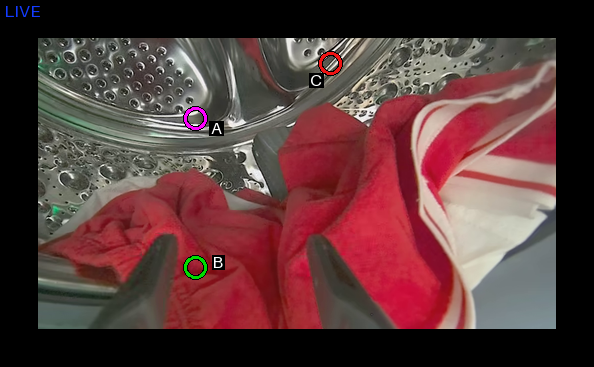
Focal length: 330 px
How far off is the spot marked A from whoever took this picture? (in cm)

38.9 cm

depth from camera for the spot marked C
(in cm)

39.0 cm

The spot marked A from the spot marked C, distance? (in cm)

17.3 cm

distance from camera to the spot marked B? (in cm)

12.5 cm

